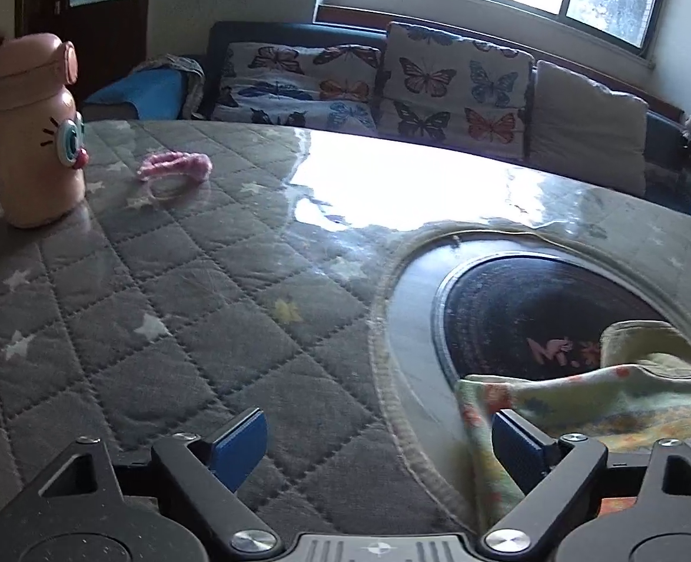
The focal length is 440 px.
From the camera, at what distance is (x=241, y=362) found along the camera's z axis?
0.212 m

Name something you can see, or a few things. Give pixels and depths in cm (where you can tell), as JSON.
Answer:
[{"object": "pink bottle", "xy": [37, 130], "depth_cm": 24.1}, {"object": "patterned cloth", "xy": [644, 413], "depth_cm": 19.0}, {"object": "dark round hotplate", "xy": [532, 308], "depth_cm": 28.5}, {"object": "small pink hair tie", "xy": [174, 170]}, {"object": "quilted grey counter", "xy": [131, 319], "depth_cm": 22.4}]

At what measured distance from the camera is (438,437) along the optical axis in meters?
0.191

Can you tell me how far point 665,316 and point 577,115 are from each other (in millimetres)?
1588

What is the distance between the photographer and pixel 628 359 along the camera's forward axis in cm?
24.2

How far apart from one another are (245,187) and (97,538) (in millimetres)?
336

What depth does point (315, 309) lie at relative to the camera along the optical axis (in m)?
0.250

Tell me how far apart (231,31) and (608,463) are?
185.2cm

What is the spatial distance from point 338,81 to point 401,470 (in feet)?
5.222

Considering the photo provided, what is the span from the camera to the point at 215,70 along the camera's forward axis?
152.1 centimetres

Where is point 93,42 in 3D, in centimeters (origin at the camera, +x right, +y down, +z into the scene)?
(-132.4, -124.3, 172.0)

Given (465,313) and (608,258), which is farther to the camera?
(608,258)

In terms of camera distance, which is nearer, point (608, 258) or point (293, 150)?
point (608, 258)

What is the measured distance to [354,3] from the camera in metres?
2.021

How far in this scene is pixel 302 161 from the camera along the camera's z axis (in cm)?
42.3

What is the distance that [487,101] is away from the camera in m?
1.530

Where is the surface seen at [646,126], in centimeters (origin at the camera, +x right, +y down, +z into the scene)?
(136.7, -74.8, 156.7)

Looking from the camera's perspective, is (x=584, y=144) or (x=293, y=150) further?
(x=584, y=144)
